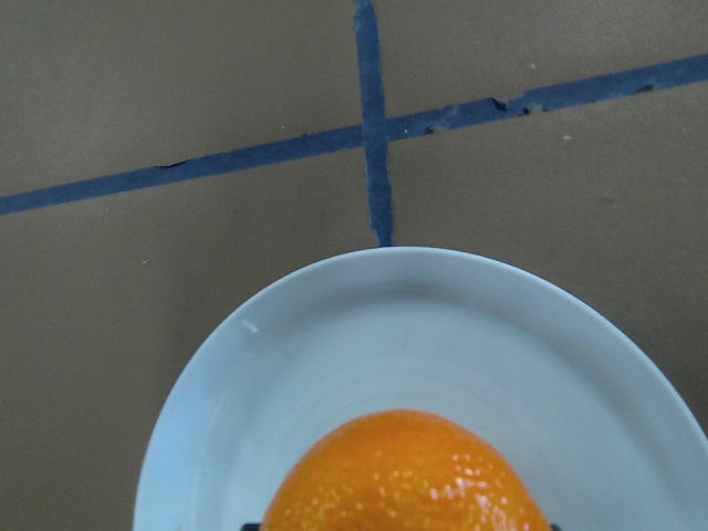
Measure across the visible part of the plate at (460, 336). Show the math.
Physical span ≈ 16.5 cm
Edge pixels: (173, 389), (673, 389)
Span in pixels = 673 - 173 = 500 px
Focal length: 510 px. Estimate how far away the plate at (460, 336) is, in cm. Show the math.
Distance from the camera = focal length * physical span / span in pixels = 510 * 16.5 / 500 = 16.8 cm
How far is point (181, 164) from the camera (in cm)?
23.4
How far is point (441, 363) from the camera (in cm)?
17.8
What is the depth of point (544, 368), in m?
0.166
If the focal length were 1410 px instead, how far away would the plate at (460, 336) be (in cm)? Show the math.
Distance from the camera = focal length * physical span / span in pixels = 1410 * 16.5 / 500 = 46.5 cm
